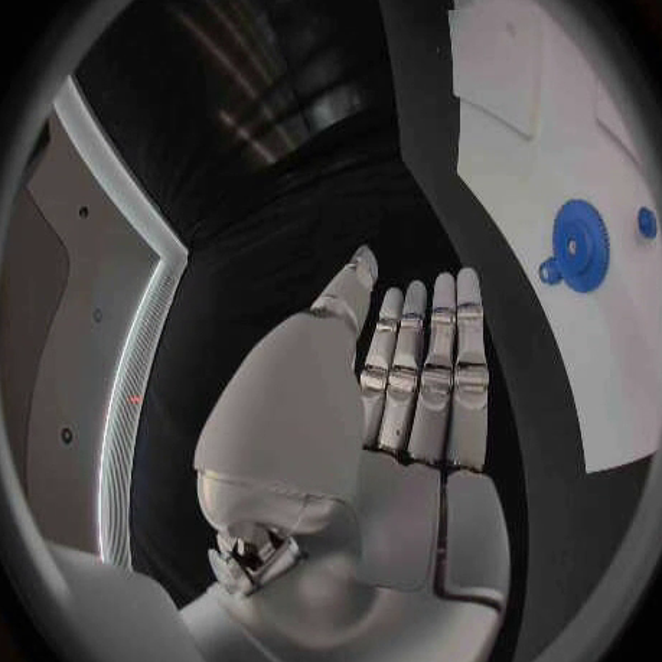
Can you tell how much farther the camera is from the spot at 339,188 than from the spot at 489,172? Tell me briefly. Around 83.7 cm, I think.
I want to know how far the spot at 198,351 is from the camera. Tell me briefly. Approximately 94.8 cm.
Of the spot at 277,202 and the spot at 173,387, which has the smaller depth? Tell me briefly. The nearer one is the spot at 173,387.
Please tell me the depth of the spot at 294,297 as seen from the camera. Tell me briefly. Somewhere near 83.4 cm.
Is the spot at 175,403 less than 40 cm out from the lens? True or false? false
